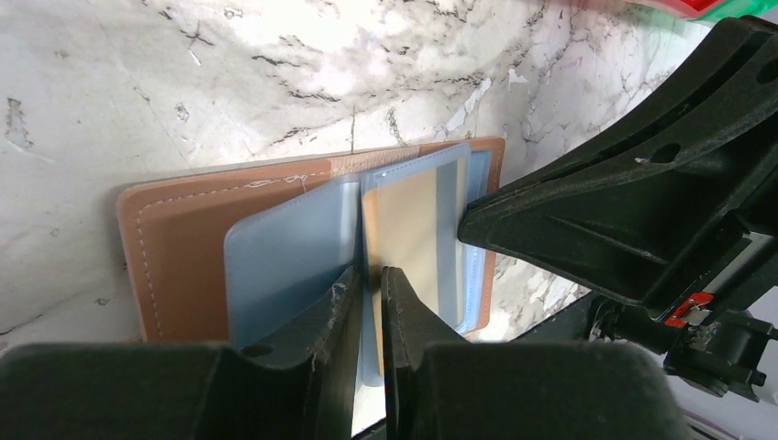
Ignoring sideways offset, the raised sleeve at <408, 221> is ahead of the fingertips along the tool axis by 2 cm.
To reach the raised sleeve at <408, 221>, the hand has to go right.
